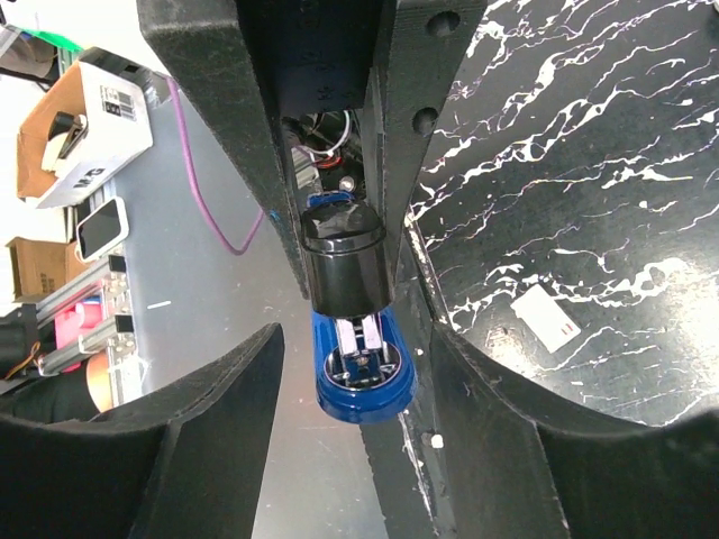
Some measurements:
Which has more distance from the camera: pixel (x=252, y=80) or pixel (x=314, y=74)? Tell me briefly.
Of pixel (x=314, y=74) and pixel (x=252, y=80), the one farther from the camera is pixel (x=314, y=74).

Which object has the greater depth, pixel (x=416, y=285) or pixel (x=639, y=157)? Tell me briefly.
Measured from the camera, the farther of pixel (x=416, y=285) and pixel (x=639, y=157) is pixel (x=416, y=285).

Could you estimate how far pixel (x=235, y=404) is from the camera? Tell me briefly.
Pixel (x=235, y=404) appears at a camera distance of 91 mm.

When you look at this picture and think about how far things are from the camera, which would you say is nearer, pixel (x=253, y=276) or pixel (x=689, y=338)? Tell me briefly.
Of the two, pixel (x=253, y=276) and pixel (x=689, y=338), the one nearest the camera is pixel (x=689, y=338).

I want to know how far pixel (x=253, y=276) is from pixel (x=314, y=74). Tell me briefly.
The straight-line distance between pixel (x=253, y=276) and pixel (x=314, y=74) is 473 mm.

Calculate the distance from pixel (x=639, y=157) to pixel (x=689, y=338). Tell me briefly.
Straight-line distance, pixel (x=639, y=157) to pixel (x=689, y=338): 157 mm.

